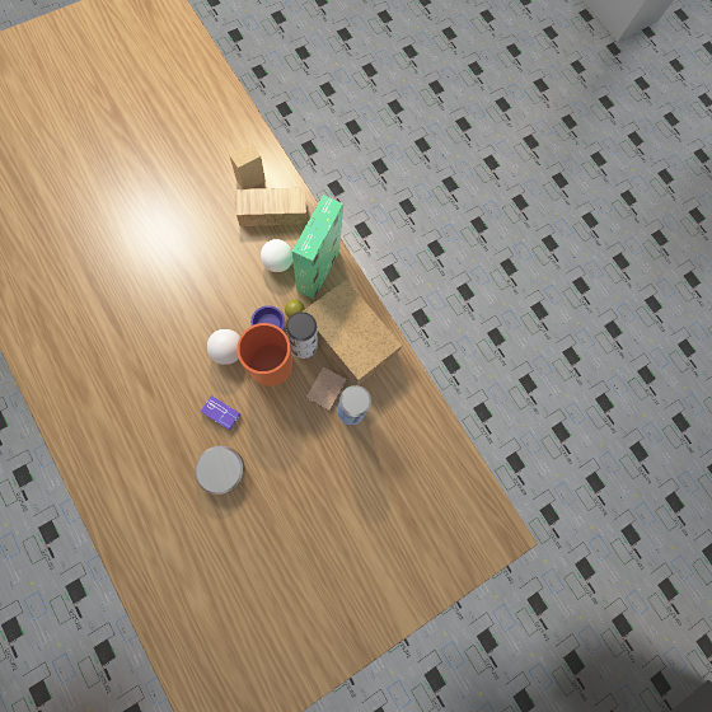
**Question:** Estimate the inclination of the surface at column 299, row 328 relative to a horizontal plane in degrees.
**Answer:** 0

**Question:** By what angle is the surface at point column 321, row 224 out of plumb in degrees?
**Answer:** 90

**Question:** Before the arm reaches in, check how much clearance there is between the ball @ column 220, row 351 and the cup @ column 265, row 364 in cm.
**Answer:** 0.9

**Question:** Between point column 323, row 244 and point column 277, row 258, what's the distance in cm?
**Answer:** 14.7

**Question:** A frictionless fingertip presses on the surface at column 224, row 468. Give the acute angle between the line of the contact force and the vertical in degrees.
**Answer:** 0

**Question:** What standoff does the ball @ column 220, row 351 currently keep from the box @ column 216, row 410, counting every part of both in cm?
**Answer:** 6.1

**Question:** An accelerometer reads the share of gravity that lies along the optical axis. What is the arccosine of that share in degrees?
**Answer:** 14

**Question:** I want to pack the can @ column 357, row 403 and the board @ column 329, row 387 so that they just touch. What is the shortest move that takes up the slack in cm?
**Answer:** 1.0

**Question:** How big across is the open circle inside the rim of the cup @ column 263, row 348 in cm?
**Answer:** 8.1

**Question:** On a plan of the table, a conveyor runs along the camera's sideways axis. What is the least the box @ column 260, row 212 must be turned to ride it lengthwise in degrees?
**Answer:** 4

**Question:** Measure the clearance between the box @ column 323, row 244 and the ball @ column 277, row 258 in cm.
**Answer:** 3.0

